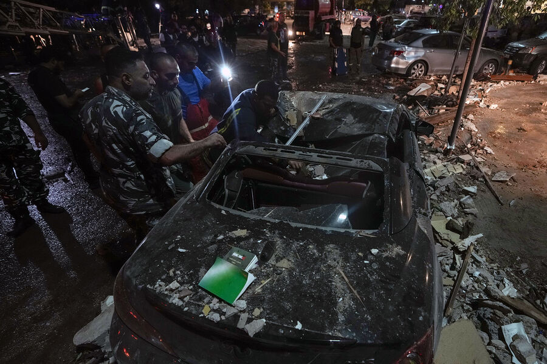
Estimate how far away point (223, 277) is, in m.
1.430
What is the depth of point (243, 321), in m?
1.266
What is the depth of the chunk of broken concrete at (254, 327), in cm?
124.3
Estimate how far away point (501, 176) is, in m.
4.180
